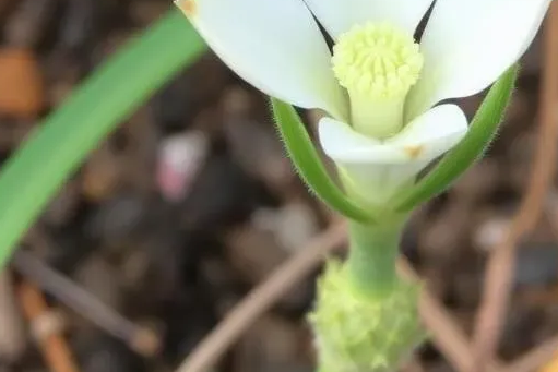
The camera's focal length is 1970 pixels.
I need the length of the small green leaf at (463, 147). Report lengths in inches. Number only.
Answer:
0.5
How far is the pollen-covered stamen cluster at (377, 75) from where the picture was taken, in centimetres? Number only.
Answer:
12.9
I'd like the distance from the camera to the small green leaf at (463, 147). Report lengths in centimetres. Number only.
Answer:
12.4
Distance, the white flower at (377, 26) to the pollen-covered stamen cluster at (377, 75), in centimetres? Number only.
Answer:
0.5
